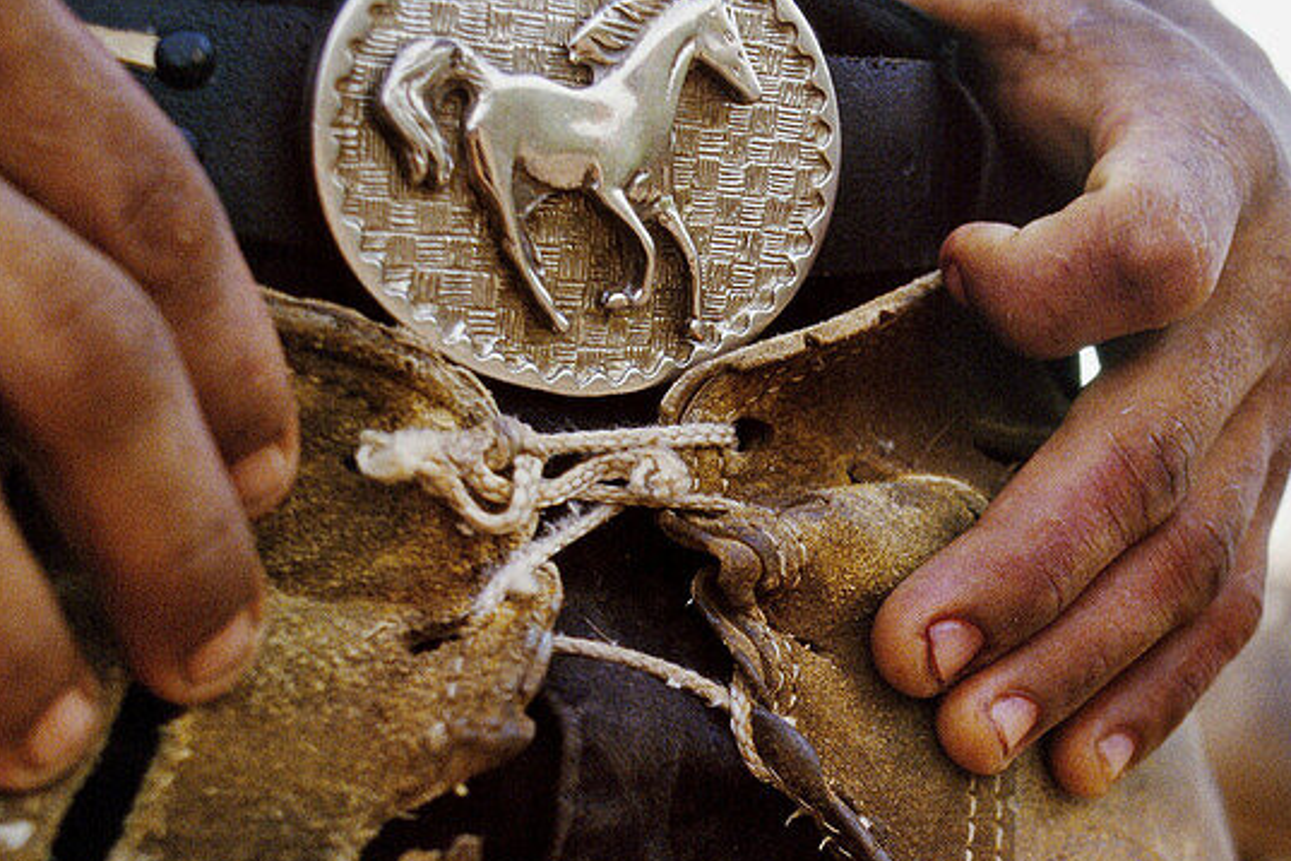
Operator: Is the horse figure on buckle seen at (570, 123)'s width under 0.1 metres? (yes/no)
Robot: yes
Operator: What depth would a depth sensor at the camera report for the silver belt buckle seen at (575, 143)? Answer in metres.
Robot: 0.366 metres
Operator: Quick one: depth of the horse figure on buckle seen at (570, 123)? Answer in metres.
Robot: 0.365 metres
